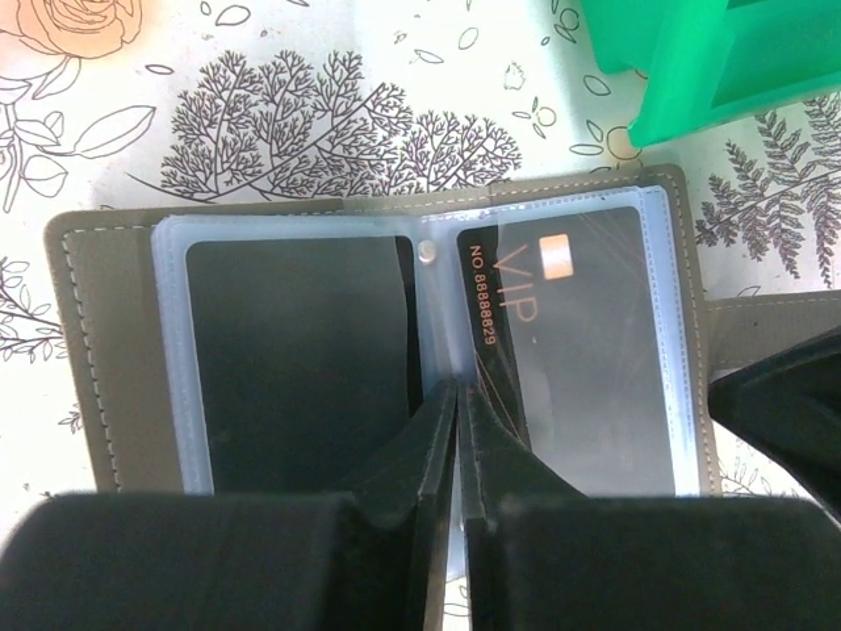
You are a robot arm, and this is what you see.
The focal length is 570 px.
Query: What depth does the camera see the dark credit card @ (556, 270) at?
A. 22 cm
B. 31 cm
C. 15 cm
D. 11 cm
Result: C. 15 cm
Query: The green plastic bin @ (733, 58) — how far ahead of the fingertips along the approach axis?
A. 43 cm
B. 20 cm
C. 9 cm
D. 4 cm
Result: D. 4 cm
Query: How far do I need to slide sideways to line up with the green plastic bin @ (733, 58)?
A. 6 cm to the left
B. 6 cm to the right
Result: B. 6 cm to the right
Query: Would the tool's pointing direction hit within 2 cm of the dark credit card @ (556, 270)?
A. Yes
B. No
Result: B. No
